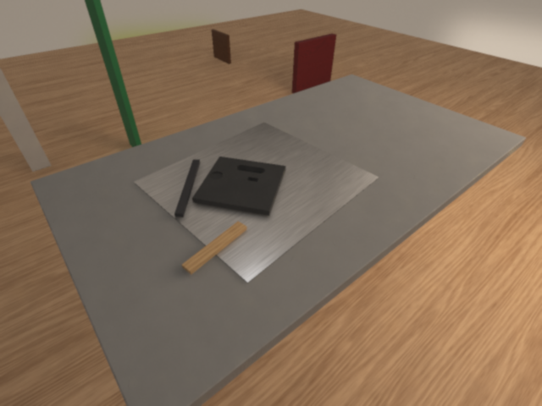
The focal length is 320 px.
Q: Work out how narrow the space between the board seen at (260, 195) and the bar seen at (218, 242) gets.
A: Approx. 3.5 centimetres.
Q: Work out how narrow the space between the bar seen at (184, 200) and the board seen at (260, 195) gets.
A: Approx. 0.9 centimetres.
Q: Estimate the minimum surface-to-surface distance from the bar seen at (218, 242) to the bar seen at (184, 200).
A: Approx. 9.1 centimetres.
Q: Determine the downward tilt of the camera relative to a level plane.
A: Approx. 41 degrees.
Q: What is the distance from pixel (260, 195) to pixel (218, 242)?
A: Approx. 13.7 centimetres.
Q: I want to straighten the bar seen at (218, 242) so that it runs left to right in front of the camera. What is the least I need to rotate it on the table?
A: Approx. 51 degrees.
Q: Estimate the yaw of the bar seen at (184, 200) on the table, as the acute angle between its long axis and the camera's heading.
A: Approx. 0 degrees.
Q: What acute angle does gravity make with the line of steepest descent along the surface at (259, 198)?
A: Approx. 90 degrees.
